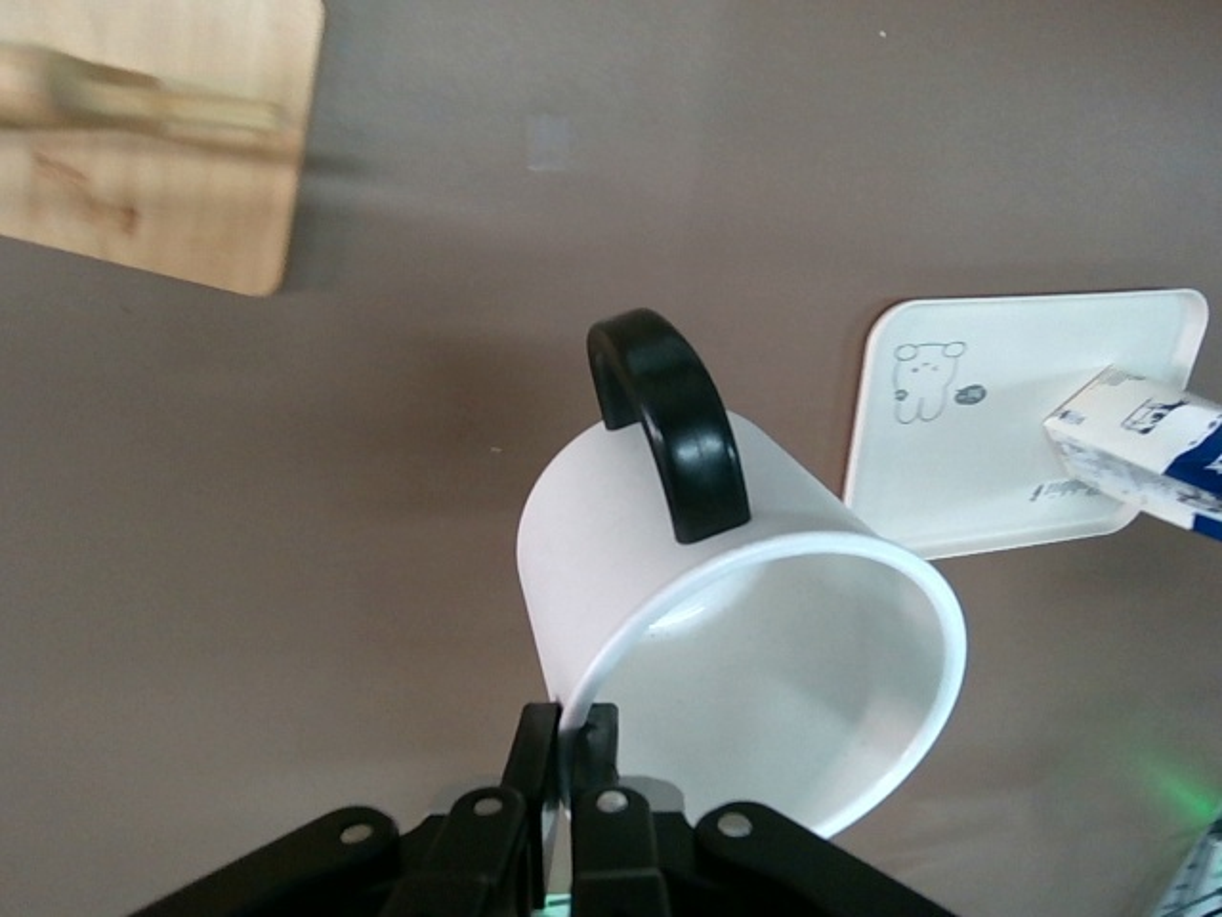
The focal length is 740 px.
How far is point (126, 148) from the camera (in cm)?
37.0
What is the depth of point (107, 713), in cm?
49.8
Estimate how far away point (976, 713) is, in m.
0.732
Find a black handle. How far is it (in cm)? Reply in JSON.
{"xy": [652, 381], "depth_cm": 14.4}
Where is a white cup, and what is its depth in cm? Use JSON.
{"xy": [778, 658], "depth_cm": 21.8}
